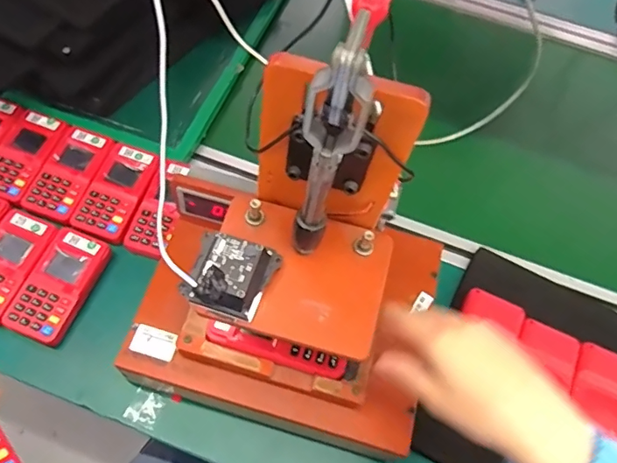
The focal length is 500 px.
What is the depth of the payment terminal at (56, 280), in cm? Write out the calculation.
Endpoints: (87, 235), (26, 336)
Actual size ≈ 12.5 cm
Size in pixels = √((87 − 26)² + (336 − 235)²) = 118 px
Depth = focal length × actual size / size in pixels = 500 × 12.5 / 118 = 53.0 cm
